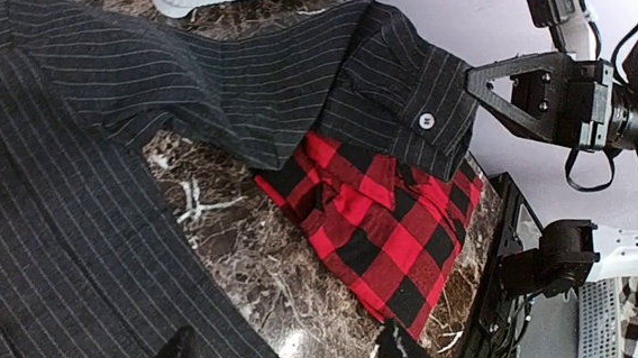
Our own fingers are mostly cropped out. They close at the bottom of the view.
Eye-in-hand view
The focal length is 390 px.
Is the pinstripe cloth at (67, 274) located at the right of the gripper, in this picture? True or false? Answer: False
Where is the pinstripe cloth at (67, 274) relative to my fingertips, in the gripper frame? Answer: 14.6 cm to the left, then 8.6 cm down, then 10.2 cm forward
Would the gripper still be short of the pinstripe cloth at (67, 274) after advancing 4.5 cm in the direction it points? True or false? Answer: True
